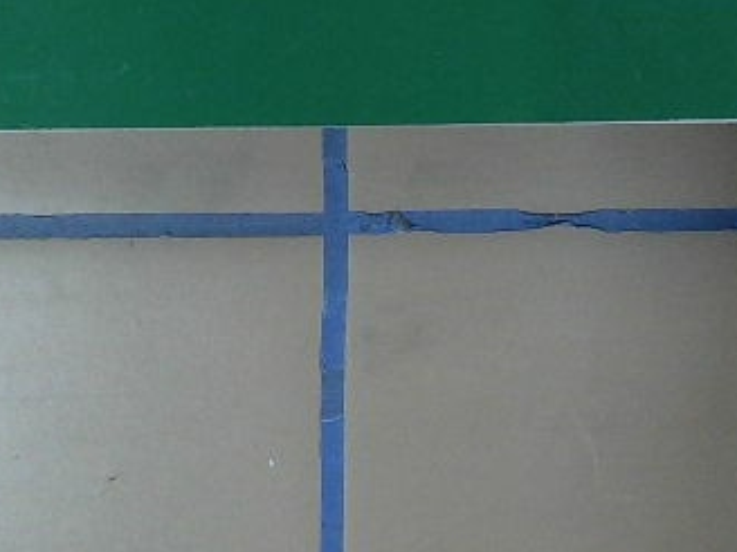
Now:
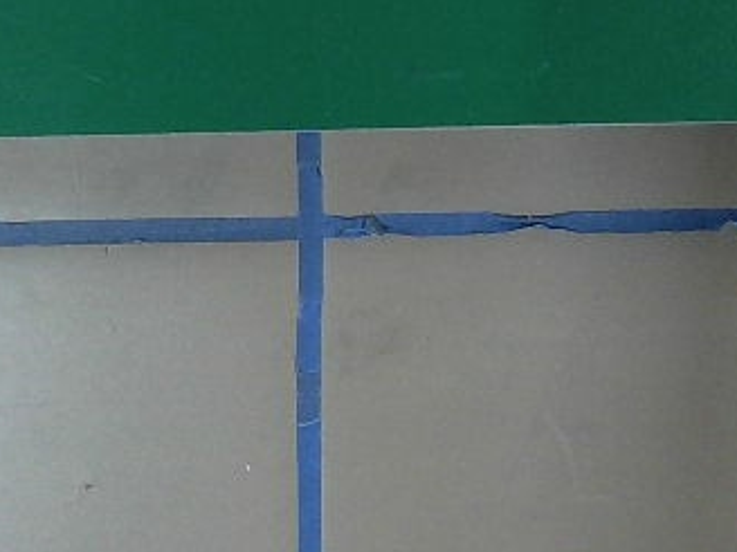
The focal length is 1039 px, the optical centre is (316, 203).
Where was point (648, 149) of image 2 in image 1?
[676, 147]
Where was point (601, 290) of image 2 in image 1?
[627, 289]
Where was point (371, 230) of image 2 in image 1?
[397, 226]
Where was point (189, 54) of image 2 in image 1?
[218, 49]
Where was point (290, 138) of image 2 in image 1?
[317, 134]
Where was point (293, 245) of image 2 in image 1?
[318, 241]
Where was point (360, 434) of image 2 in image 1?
[383, 430]
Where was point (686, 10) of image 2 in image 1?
[717, 7]
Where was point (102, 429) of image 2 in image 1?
[126, 422]
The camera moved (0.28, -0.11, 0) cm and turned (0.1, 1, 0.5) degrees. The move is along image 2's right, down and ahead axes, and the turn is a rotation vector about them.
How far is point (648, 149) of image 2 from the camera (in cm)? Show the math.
In image 1: (676, 147)
Lens distortion: small
With the camera's turn undone = (676, 147) rotated by (-0.1, -1, -0.5) degrees = (655, 146)
Disparity in x = 655 - 648 = 7 px, too small to triangulate
Depth by eye ≈ 42.5 cm
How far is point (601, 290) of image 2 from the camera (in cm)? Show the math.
In image 1: (627, 289)
Lens distortion: small
With the camera's turn undone = (627, 289) rotated by (-0.1, -1, -0.5) degrees = (608, 288)
Disparity in x = 608 - 601 = 7 px, too small to triangulate
Depth by eye ≈ 43.6 cm
